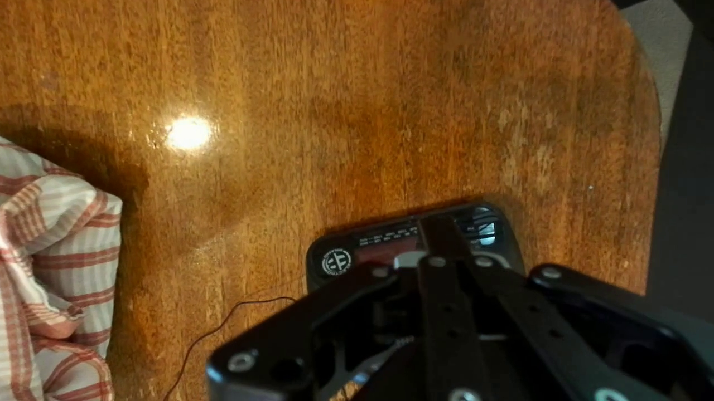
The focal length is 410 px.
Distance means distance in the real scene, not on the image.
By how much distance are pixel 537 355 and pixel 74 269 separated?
277mm

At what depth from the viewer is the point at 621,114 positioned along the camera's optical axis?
269 millimetres

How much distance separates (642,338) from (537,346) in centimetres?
3.5

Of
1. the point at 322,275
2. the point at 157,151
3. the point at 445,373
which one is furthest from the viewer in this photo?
the point at 157,151

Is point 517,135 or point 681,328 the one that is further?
point 517,135

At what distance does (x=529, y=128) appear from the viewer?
0.882 ft

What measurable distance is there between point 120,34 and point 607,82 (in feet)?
1.015

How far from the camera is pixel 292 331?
3.73 inches

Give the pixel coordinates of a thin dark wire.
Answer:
[260, 302]

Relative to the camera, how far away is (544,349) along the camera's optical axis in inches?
3.28

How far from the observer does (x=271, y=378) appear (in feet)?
0.279

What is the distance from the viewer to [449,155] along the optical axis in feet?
0.889

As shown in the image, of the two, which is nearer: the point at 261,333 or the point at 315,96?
the point at 261,333

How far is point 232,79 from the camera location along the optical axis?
0.260 meters

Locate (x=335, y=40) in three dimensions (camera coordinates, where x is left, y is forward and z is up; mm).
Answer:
(15, 256, 101)

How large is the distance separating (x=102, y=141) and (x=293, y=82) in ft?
0.429

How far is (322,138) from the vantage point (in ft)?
0.878

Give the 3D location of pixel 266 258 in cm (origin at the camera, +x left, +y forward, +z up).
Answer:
(6.5, 28.3, -3.9)
